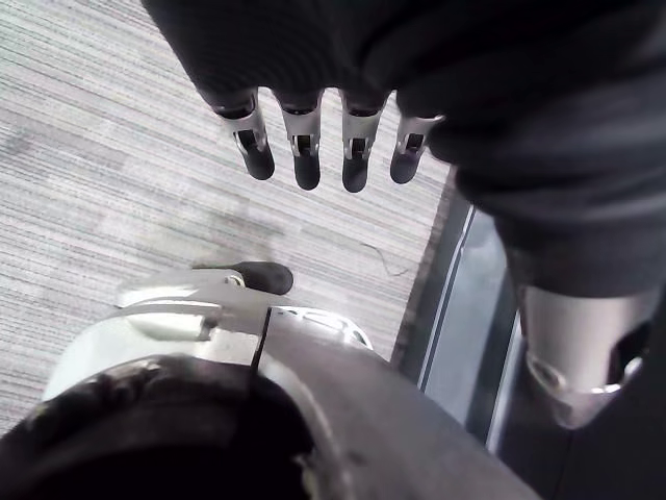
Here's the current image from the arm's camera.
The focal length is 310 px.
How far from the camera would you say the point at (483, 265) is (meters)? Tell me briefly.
I'd estimate 0.531 meters.

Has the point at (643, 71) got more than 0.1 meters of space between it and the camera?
No

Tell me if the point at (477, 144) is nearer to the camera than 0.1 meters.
Yes

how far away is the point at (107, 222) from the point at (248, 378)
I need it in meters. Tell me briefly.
Approximately 0.570 meters.

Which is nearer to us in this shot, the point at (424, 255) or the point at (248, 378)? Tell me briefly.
the point at (248, 378)

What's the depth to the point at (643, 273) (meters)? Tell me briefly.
It's roughly 0.066 meters from the lens.

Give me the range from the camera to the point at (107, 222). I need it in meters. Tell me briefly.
Somewhere near 0.506 meters.

